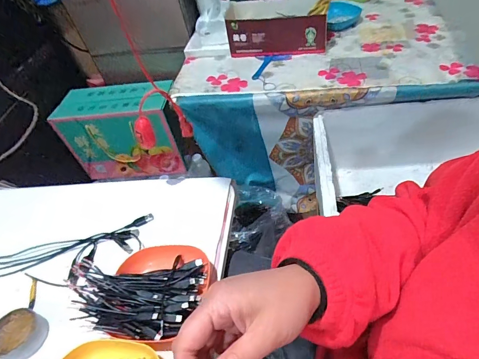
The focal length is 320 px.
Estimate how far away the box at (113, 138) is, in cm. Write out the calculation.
Opposite edges: (49, 123), (178, 123)
True size: about 40.7 cm
Apparent size = 178 - 49 = 129 px
Distance = focal length * true size / apparent size = 320 * 40.7 / 129 = 101.0 cm
